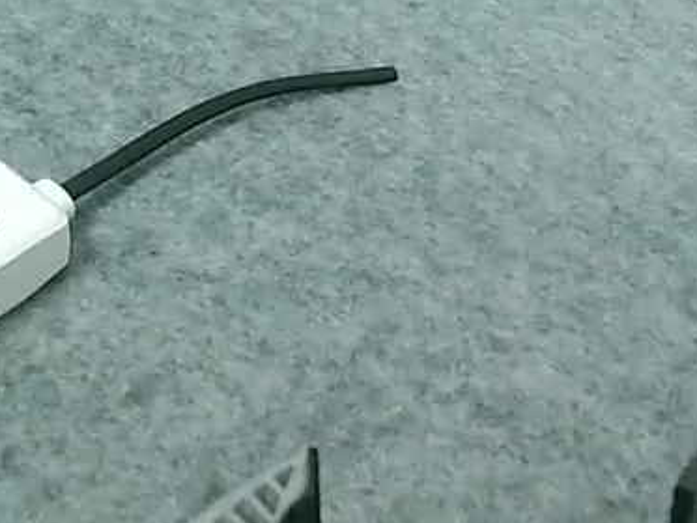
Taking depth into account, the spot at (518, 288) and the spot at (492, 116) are 73 millimeters apart.
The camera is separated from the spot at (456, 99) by 288 millimeters.
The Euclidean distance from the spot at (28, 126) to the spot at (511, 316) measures 139 millimeters.
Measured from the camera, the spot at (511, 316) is 234 millimeters away.
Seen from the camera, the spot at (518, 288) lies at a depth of 242 millimeters.
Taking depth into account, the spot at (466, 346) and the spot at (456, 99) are 101 millimeters apart.
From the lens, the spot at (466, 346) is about 224 millimeters away.
